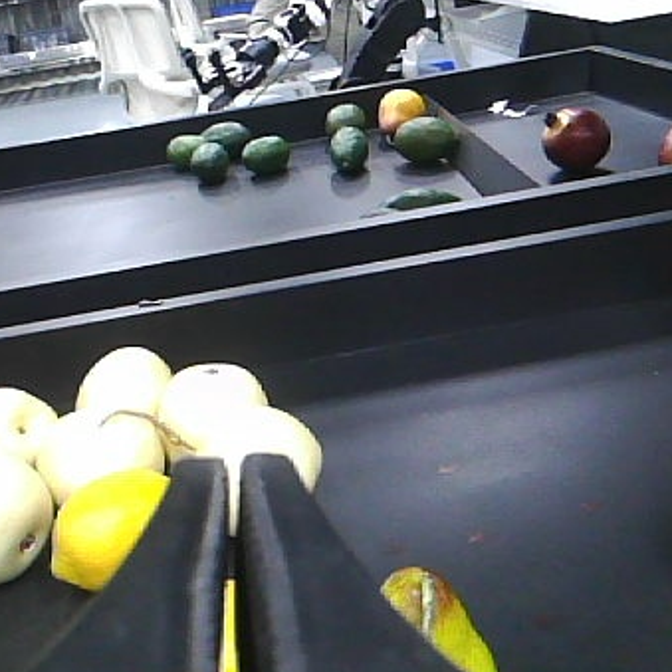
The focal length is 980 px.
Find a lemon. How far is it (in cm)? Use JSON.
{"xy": [100, 522], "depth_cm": 57.4}
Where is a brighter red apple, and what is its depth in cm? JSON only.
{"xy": [575, 133], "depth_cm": 119.2}
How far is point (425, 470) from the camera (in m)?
0.67
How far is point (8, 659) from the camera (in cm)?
55.5
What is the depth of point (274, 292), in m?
0.83
